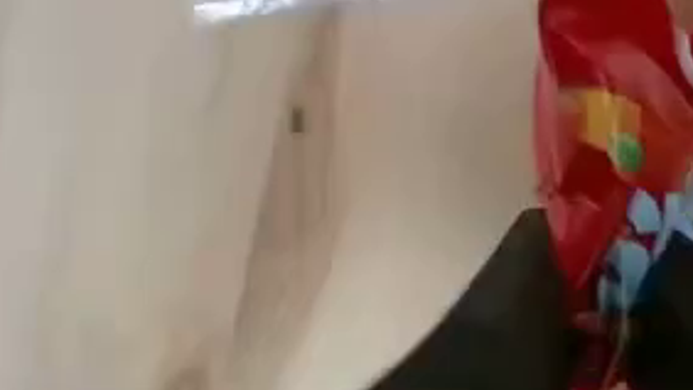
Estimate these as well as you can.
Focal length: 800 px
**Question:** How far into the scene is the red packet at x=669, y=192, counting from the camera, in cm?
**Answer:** 8.2 cm

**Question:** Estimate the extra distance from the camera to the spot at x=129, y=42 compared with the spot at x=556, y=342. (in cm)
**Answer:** 5.6 cm

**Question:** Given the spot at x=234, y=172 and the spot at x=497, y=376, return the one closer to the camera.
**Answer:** The spot at x=497, y=376

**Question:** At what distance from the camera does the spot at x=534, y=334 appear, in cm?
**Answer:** 7.2 cm

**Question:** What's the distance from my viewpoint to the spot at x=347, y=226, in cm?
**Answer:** 13.5 cm

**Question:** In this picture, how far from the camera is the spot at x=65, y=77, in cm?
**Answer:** 13.9 cm

